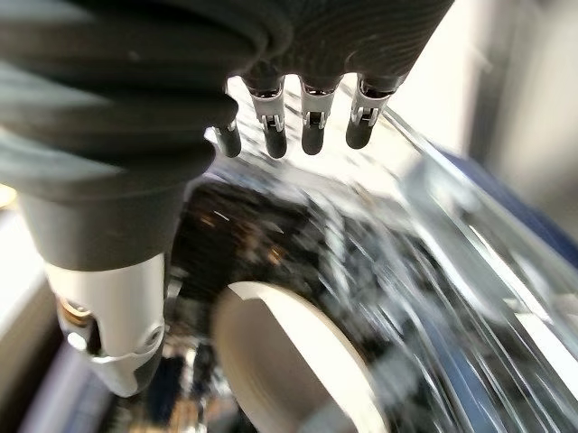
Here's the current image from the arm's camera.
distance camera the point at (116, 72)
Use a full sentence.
The depth of the point at (116, 72) is 4.4 cm.
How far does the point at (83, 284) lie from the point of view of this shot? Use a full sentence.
From the viewpoint of this photo, the point at (83, 284) is 6.5 cm away.
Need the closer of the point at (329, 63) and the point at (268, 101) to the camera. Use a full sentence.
Looking at the point at (329, 63) and the point at (268, 101), what sits nearer the lens is the point at (329, 63).
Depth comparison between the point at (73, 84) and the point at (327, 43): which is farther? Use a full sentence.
Ranking the point at (73, 84) and the point at (327, 43) by depth, the farther comes out as the point at (327, 43).
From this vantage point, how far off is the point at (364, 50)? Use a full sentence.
In camera coordinates, the point at (364, 50) has a depth of 7.4 cm.
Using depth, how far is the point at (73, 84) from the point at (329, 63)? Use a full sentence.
The distance separating the point at (73, 84) and the point at (329, 63) is roughly 6.2 cm.
